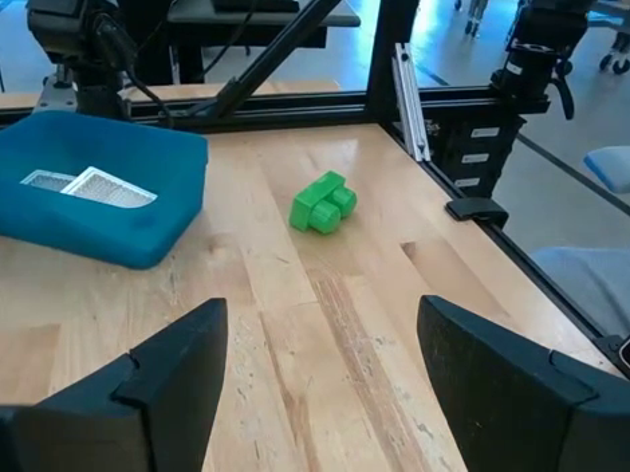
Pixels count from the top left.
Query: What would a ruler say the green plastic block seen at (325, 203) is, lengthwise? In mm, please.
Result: 62 millimetres, roughly.
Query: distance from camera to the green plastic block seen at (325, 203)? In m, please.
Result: I'd estimate 0.392 metres.
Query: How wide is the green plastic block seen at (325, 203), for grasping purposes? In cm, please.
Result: Just about 4.3 centimetres.
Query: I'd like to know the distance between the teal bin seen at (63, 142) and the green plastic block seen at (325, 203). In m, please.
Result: I'd say 0.271 metres.
